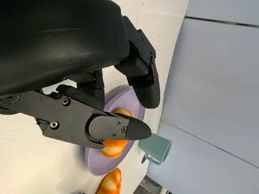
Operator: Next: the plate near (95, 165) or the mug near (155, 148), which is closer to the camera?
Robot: Closer: the plate
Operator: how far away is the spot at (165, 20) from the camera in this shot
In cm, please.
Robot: Maybe 40.4 cm.
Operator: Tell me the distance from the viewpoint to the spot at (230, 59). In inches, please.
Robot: 18.3 in, roughly.
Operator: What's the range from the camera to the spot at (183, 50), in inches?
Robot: The spot at (183, 50) sits about 21.2 in away.
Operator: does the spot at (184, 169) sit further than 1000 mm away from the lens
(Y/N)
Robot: N.
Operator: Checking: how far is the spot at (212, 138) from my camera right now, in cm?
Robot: Roughly 58.5 cm.
